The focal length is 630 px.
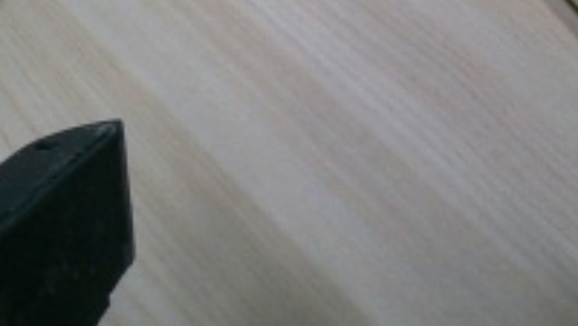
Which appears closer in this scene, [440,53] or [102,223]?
[102,223]

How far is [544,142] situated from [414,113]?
0.093ft

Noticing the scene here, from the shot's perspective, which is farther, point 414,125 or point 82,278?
point 414,125

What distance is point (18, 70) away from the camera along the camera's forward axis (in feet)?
0.483

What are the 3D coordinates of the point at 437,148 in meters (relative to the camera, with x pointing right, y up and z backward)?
(0.031, 0.003, -0.130)

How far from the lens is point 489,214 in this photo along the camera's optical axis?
0.406 ft

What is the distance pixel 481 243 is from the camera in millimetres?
122

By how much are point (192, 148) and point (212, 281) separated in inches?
1.11

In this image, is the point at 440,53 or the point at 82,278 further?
the point at 440,53

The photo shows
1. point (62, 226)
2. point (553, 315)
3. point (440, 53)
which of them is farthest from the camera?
point (440, 53)

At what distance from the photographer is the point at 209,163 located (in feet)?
0.441

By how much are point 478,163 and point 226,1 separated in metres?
0.070

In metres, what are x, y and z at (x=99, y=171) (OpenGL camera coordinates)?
(-0.023, -0.001, -0.081)

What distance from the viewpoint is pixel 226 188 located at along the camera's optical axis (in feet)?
0.433

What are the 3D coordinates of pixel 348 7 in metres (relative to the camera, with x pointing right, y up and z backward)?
(0.014, 0.037, -0.145)

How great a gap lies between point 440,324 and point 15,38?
0.113 m

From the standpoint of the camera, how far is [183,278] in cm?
12.6

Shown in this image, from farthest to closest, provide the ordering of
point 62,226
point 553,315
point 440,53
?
point 440,53, point 553,315, point 62,226

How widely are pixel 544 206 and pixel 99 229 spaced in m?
0.085

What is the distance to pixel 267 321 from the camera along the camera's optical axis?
0.121m

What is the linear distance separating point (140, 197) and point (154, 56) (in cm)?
3.3

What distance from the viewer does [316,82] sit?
0.455 ft

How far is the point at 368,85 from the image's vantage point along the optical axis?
0.450 ft
